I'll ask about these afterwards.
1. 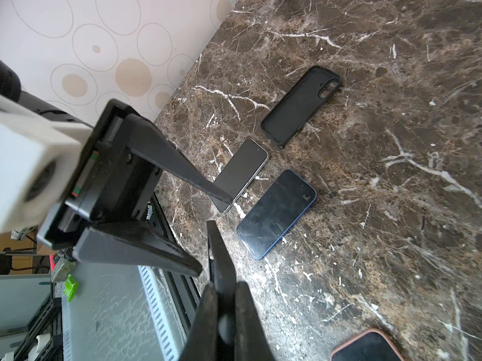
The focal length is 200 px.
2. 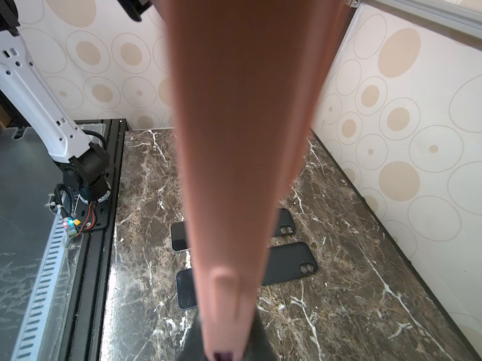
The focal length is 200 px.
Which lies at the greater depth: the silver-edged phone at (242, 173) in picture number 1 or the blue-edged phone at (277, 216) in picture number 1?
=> Looks like the silver-edged phone.
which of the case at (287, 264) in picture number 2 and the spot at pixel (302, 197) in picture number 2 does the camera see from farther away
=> My answer is the spot at pixel (302, 197) in picture number 2.
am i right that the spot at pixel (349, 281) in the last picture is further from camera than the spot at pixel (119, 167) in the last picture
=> No
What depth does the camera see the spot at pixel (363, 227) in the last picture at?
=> It's roughly 60cm from the lens.
